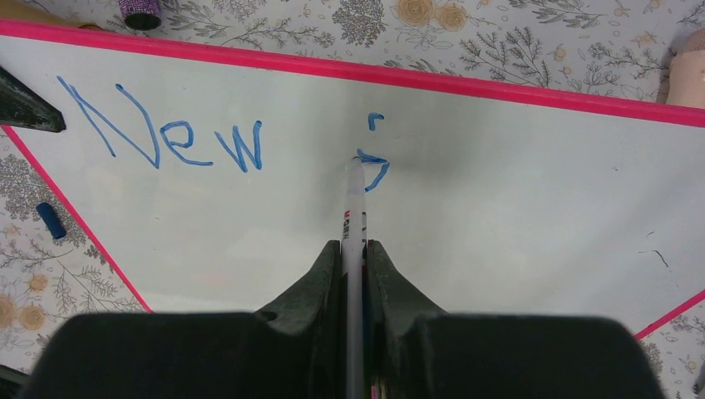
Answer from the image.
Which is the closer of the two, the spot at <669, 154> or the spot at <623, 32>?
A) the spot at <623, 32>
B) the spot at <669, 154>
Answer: B
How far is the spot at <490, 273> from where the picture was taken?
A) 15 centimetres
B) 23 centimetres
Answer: B
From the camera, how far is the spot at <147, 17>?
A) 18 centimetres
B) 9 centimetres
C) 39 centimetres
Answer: C
